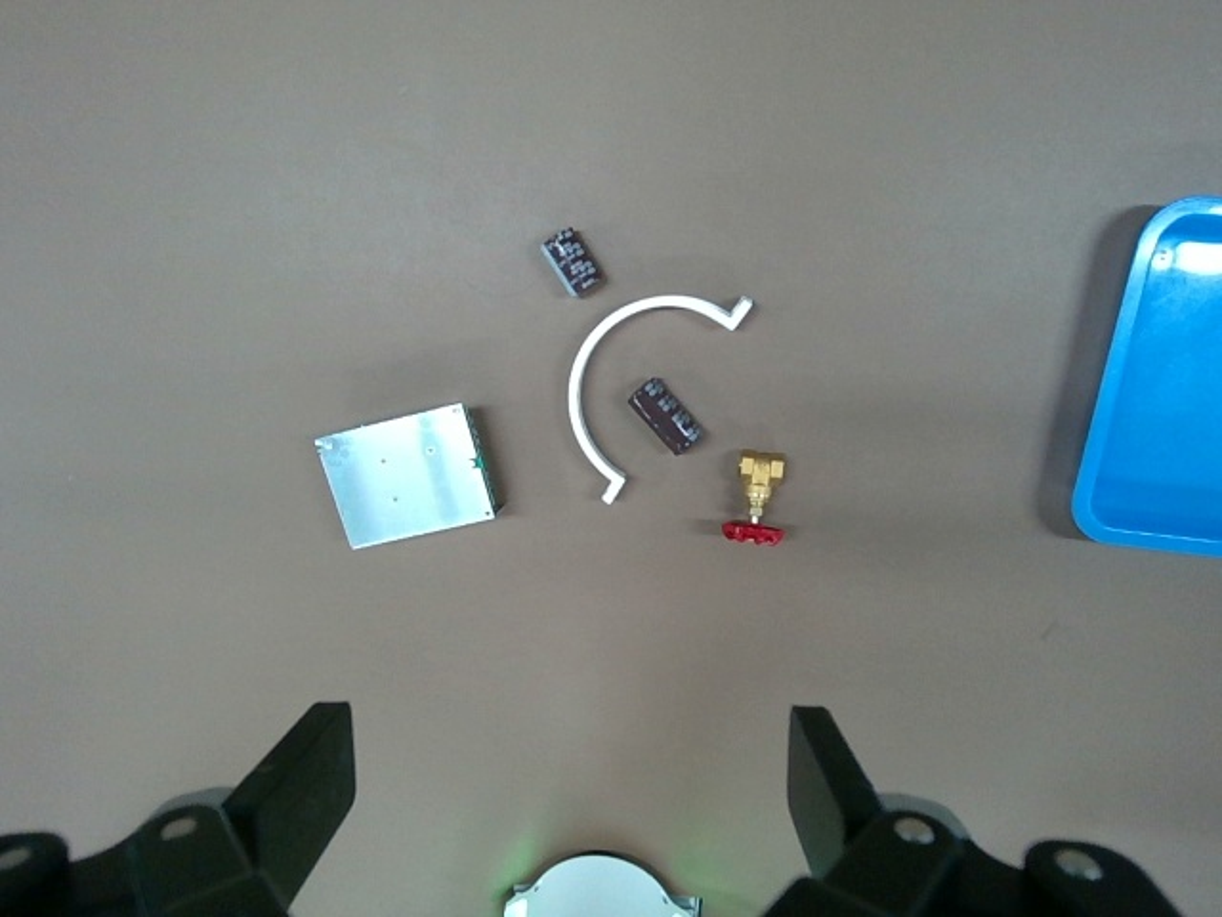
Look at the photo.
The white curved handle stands 0.02 m high.
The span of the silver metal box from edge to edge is 0.13 m.
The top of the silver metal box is 0.04 m above the work surface.
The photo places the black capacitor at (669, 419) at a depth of 0.59 m.
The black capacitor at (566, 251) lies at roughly 0.57 m from the camera.
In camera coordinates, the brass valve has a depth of 0.60 m.
